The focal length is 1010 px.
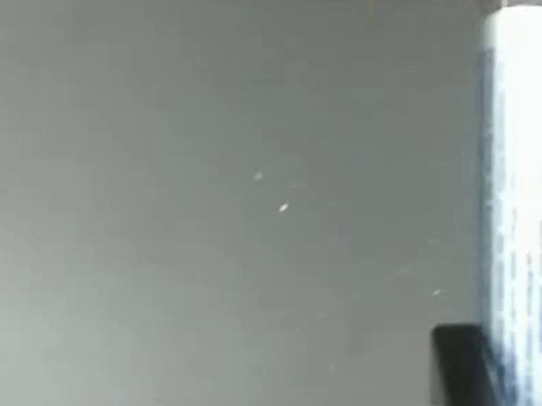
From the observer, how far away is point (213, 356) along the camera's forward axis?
0.306 meters

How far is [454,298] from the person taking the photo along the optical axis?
0.317 m

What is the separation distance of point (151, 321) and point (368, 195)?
80mm

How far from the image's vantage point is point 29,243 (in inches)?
12.37

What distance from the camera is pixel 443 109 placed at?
33.8 centimetres

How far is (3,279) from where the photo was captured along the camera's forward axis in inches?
12.21

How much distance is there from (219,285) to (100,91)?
7.4 cm

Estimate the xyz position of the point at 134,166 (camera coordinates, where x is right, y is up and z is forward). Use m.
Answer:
(-0.042, 0.011, 0.325)

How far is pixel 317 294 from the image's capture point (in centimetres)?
31.5

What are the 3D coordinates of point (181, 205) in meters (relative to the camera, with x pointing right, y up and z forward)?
(-0.027, -0.001, 0.322)

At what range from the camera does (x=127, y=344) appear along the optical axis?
0.306m

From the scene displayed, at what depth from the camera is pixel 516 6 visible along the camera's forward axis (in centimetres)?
15.5

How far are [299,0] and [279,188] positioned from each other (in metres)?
0.067

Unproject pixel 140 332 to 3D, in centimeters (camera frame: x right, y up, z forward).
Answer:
(-3.9, -3.9, 30.7)

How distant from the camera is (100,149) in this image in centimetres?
32.6

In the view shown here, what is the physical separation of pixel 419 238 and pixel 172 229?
0.078 meters
